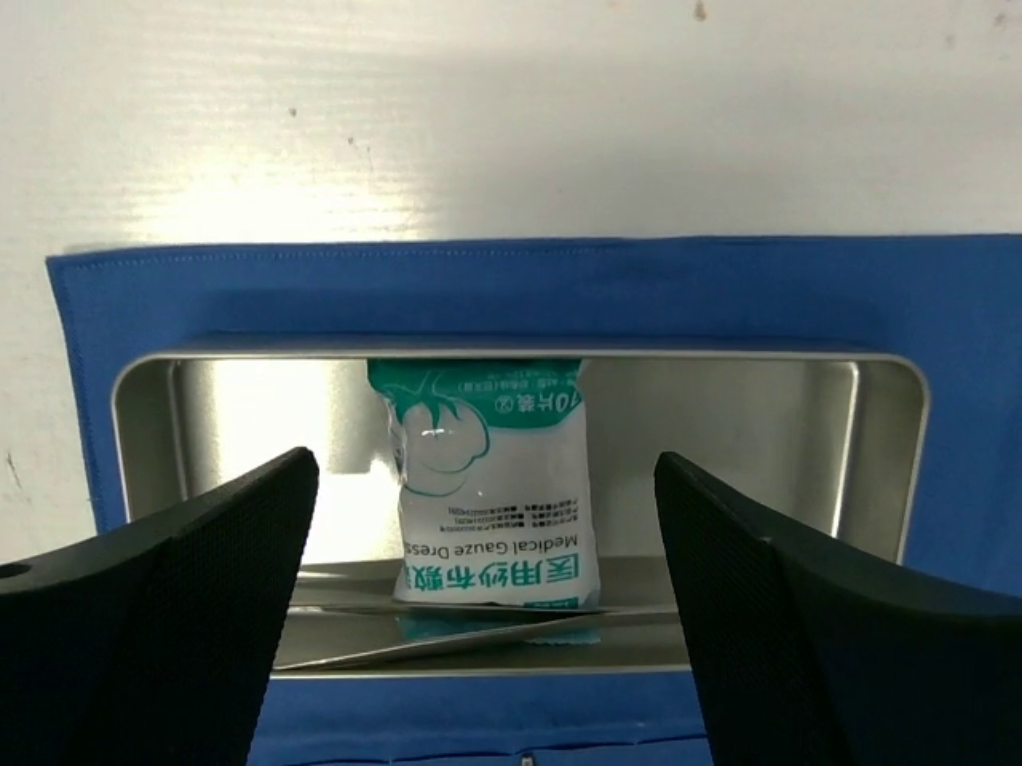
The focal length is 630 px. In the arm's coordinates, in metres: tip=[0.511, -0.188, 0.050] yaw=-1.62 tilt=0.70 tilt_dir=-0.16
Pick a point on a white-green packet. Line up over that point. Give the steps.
White-green packet: pixel (487, 481)
Going straight down, the gripper lands at: (483, 457)
Gap right in the picture ~ 0.000 m
Gap up in the picture ~ -0.007 m
Picture right, in the arm's axes = (cos(yaw), sin(yaw)) = (cos(-1.62), sin(-1.62)) = (-0.049, -0.999)
Picture up, in the arm's axes = (-sin(yaw), cos(yaw)) = (0.999, -0.049)
Move = gap right * picture right + gap up * picture up = 0.000 * (-0.049, -0.999) + (-0.007) * (0.999, -0.049) = (-0.007, 0.000) m
Target = tip + move = (0.511, -0.188) + (-0.007, 0.000) = (0.504, -0.188) m
Length of the move = sqrt((-0.007)**2 + 0.000**2) = 0.007 m
Already lined up (within 0.02 m)? 0.007 < 0.02, so yes
